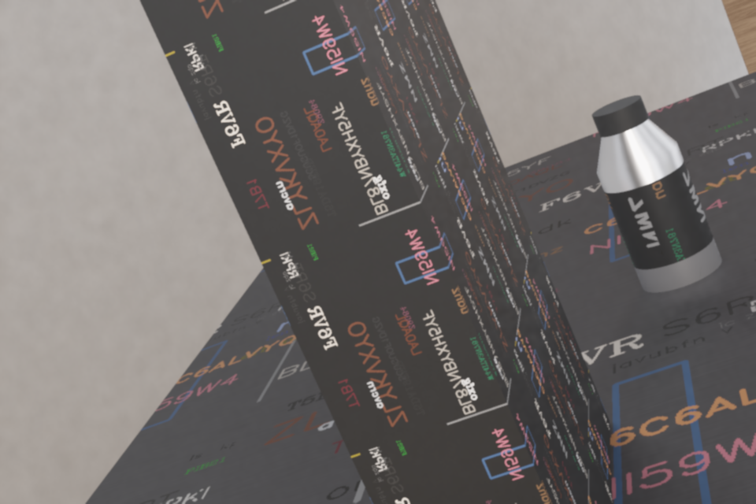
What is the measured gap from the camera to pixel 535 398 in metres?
0.504

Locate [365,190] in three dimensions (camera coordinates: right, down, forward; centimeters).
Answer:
(-0.4, -1.9, 43.8)

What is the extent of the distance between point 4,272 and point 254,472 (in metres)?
2.512

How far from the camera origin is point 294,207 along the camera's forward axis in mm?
443

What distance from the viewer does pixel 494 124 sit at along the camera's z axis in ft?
14.596

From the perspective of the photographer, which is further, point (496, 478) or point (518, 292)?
point (518, 292)

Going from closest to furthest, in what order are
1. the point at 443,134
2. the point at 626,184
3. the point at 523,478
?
the point at 523,478, the point at 443,134, the point at 626,184

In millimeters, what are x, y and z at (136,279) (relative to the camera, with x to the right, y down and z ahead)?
(-595, 67, 3437)

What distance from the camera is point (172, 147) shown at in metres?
3.564

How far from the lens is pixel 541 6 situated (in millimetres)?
4695

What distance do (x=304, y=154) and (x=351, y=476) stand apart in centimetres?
33.6

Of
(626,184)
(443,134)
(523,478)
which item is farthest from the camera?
(626,184)

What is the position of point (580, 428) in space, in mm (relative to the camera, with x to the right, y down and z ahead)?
(84, 73, 575)

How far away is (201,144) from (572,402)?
311.9cm

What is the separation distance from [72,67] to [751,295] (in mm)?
2849

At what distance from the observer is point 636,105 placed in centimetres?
79.0

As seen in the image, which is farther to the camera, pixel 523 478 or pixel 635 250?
pixel 635 250

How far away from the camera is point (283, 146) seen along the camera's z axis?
0.438 meters

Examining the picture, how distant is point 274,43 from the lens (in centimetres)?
42.9

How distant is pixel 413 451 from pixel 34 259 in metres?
2.904

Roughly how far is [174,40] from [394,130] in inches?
2.92

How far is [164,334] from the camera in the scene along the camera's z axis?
347.4 centimetres

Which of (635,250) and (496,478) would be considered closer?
(496,478)
